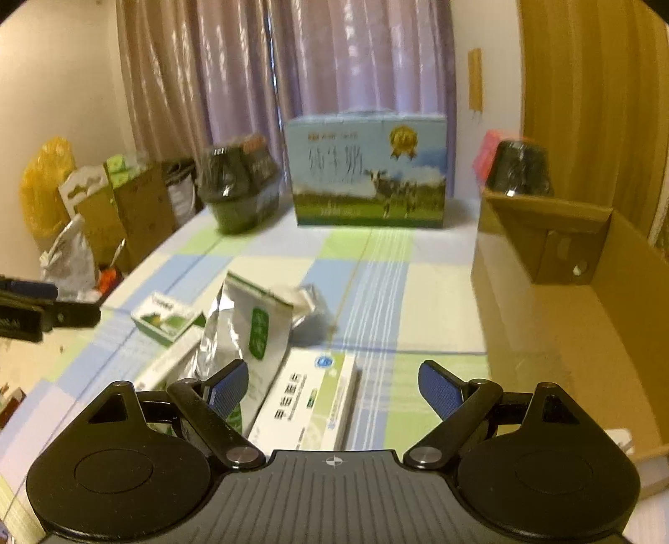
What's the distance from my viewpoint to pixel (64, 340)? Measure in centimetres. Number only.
37.3
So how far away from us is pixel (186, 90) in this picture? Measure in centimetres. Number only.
126.4
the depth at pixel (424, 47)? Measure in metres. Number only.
1.003
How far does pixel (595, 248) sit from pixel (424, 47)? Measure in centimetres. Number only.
119.0
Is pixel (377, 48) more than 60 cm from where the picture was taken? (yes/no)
Yes
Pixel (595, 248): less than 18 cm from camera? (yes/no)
No
